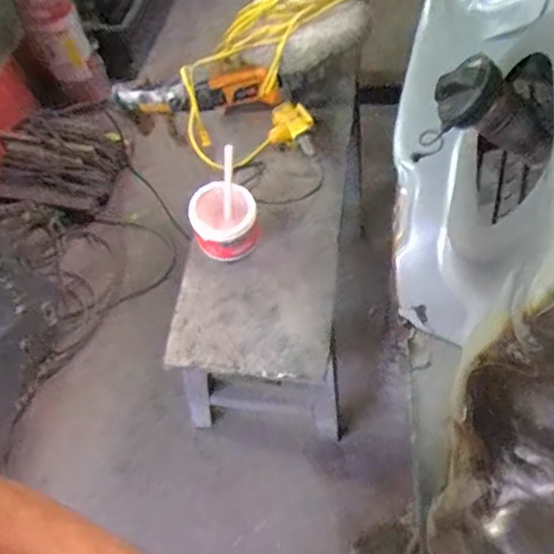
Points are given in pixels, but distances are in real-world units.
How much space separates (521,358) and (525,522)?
0.125 metres

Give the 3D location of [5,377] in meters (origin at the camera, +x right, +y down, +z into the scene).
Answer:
(-0.648, 0.244, 1.475)

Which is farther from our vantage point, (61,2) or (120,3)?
(120,3)

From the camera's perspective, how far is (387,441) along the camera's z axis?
1.357 metres

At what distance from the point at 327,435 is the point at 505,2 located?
97.3cm

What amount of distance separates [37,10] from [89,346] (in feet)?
3.040

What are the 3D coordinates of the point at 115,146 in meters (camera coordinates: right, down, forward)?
(-0.457, -0.370, 1.774)

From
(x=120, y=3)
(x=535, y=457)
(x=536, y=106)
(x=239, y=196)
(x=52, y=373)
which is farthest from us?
(x=120, y=3)

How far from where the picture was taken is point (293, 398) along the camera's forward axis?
128.8 cm

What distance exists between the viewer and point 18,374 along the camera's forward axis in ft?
4.864

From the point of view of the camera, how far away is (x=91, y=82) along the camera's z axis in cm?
198.3

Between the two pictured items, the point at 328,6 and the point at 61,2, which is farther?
the point at 61,2

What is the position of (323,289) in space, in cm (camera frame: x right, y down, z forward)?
(7.7, 2.2, 97.2)

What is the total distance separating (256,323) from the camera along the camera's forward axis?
3.088ft

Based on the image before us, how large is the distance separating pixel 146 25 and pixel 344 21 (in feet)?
4.984

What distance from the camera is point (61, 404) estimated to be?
1672mm

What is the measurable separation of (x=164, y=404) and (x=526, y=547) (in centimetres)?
115.9

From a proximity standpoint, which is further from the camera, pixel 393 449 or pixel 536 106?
pixel 393 449

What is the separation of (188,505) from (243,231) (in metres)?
0.788

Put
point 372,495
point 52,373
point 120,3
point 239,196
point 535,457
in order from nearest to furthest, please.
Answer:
point 535,457 < point 239,196 < point 372,495 < point 52,373 < point 120,3

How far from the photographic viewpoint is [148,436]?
144.5cm

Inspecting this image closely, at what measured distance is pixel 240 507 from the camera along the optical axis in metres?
1.403

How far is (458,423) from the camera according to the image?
1.266 feet
